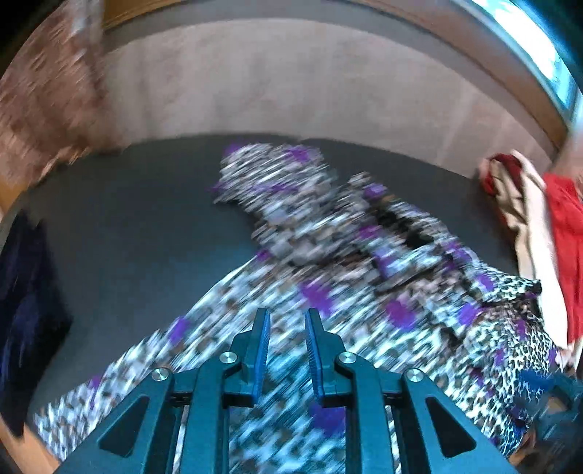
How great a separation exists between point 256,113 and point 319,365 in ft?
1.606

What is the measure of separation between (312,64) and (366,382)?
50.6 centimetres

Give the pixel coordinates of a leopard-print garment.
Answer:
(364,263)

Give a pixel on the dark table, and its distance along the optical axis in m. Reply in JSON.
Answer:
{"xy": [139, 204], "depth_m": 0.206}

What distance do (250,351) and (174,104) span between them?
1.750 ft

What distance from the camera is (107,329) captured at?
133 mm

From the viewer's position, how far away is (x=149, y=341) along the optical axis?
0.439 ft

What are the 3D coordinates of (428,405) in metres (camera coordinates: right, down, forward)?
(0.047, 0.052, 0.051)

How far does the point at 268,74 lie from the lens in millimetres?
354

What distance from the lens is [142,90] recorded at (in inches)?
12.79

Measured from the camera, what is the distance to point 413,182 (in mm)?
263

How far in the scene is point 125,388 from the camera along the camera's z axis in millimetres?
107

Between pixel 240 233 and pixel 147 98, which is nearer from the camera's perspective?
pixel 240 233

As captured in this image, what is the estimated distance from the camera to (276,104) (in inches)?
16.00

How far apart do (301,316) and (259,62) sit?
1.532 feet

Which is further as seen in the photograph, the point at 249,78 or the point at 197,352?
the point at 249,78

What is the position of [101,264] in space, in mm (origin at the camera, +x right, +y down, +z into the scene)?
(-185, 12, 164)

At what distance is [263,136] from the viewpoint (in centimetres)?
37.2

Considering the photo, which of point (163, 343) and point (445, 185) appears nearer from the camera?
point (163, 343)
